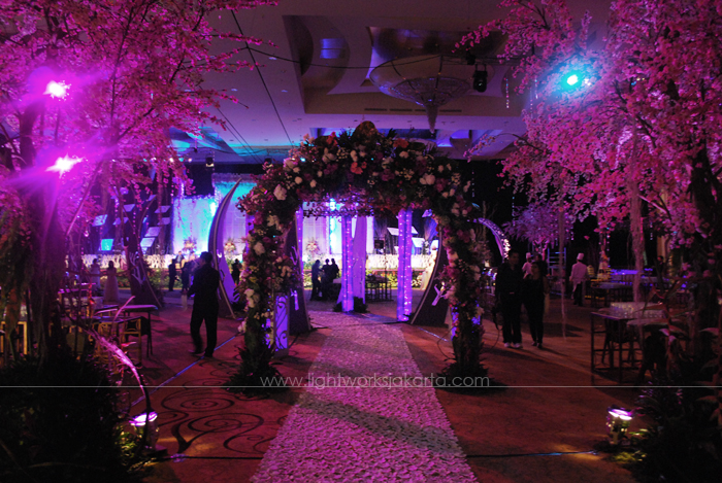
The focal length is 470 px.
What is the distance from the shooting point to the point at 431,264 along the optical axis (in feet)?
37.9

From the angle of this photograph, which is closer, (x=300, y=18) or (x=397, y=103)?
(x=300, y=18)

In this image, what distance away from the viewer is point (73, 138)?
10.2 ft

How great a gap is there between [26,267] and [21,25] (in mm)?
1617

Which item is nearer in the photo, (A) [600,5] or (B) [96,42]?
(B) [96,42]

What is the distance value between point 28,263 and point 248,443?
6.94 ft

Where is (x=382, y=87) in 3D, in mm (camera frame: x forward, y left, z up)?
(9523, -430, 3144)

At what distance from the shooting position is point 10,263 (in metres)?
2.68

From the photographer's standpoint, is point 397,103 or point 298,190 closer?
point 298,190

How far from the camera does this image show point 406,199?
5621 millimetres

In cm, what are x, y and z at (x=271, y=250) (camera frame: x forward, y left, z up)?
(593, 113, -12)

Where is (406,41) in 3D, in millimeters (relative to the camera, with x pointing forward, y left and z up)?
(9172, -898, 3916)

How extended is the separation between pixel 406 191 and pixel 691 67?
301 centimetres

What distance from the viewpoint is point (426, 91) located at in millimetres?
8617

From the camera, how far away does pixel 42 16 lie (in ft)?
9.33

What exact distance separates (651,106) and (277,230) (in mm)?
4173

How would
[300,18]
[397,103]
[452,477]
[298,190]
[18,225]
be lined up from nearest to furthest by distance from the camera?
1. [18,225]
2. [452,477]
3. [298,190]
4. [300,18]
5. [397,103]

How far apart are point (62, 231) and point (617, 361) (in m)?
6.95

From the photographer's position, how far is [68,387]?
2.80m

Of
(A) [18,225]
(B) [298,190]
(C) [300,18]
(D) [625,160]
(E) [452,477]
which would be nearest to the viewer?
(A) [18,225]

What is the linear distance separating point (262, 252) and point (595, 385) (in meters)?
4.27

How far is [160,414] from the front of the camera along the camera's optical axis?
14.6 ft

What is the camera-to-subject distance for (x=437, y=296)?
31.7 ft
